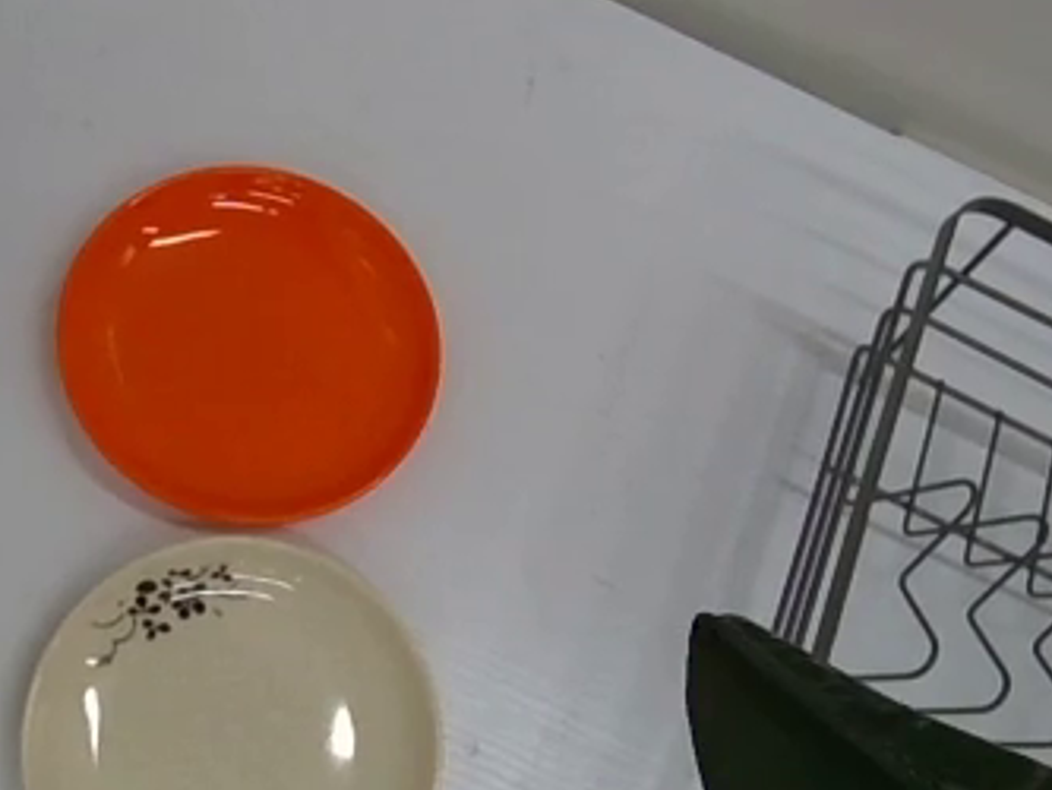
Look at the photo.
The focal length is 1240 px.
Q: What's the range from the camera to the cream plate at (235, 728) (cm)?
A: That's 45.8 cm.
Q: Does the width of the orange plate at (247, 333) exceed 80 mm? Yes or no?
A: yes
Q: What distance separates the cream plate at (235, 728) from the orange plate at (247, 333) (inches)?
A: Just about 6.2 in.
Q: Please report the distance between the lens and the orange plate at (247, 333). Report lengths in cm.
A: 50.0 cm or so.
